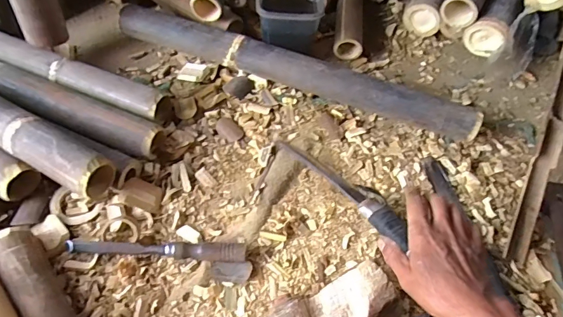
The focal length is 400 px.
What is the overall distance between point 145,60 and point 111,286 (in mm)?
421

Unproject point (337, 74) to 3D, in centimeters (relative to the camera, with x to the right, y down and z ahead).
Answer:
(9.4, -14.0, 67.4)

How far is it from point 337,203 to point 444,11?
395 millimetres

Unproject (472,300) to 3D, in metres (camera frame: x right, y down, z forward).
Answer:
(0.187, 0.139, 0.394)

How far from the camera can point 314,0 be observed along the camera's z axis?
730mm

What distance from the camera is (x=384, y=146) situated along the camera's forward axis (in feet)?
2.173

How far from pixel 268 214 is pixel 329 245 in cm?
10.0

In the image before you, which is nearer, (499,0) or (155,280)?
(155,280)

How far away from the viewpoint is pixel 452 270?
1.373 feet

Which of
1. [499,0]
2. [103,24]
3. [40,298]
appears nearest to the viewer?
[40,298]

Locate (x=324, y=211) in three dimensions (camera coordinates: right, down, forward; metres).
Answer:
(0.065, 0.079, 0.604)

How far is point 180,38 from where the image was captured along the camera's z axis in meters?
0.730

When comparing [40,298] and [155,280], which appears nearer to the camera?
[40,298]

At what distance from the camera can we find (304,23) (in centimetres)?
68.0

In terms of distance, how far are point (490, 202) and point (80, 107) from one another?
645mm

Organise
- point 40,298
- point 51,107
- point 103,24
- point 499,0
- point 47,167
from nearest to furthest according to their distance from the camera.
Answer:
point 40,298, point 47,167, point 51,107, point 499,0, point 103,24

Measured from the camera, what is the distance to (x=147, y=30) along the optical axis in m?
0.738

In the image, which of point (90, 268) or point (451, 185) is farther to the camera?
point (451, 185)

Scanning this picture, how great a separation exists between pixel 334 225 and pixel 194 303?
8.74 inches

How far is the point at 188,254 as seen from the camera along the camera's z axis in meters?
0.543

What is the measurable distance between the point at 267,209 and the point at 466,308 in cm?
29.5

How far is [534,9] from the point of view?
2.155 ft

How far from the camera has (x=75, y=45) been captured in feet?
2.538
